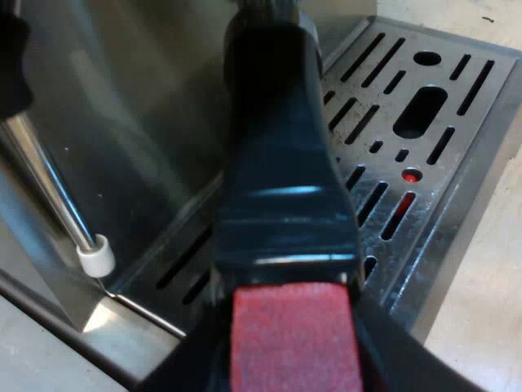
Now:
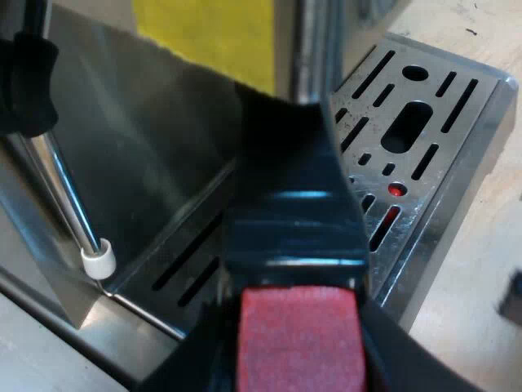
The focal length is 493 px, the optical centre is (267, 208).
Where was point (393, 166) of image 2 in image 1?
[407, 152]
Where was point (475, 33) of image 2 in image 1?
[492, 21]
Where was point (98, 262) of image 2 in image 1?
[95, 259]
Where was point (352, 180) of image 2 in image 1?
[363, 168]
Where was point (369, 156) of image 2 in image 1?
[380, 143]
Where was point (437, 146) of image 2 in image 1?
[453, 129]
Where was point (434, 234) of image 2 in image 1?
[454, 220]
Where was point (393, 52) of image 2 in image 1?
[403, 39]
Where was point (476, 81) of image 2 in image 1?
[492, 62]
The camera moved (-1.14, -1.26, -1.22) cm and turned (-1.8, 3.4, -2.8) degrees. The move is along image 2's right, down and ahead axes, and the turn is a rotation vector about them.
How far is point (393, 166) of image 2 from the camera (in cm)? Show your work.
Same point in image 1: (407, 152)
Lens distortion: small
Without the rotation = (407, 152) rotated by (1.8, -3.4, 2.8) degrees = (379, 143)
Disparity in y = 143 − 166 = -23 px
Pixels from centre = 143 − 208 = -65 px
Depth = (focal length × move down − pixels from centre × move ahead) ÷ disparity = (493 × (-1.26) − (-65) × (-1.22)) ÷ (-23) = (-621.18 − 79.3) ÷ (-23) = -700.48 ÷ (-23) = 30.5 cm
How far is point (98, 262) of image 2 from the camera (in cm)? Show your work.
Same point in image 1: (95, 259)
Lens distortion: small
Without the rotation = (95, 259) rotated by (1.8, -3.4, 2.8) degrees = (60, 235)
Disparity in x = 60 − 98 = -38 px
Pixels from centre = 60 − 267 = -207 px
Depth = (focal length × move right − pixels from centre × move ahead) ÷ disparity = (493 × (-1.14) − (-207) × (-1.22)) ÷ (-38) = (-562.02 − 252.54) ÷ (-38) = -814.56 ÷ (-38) = 21.4 cm
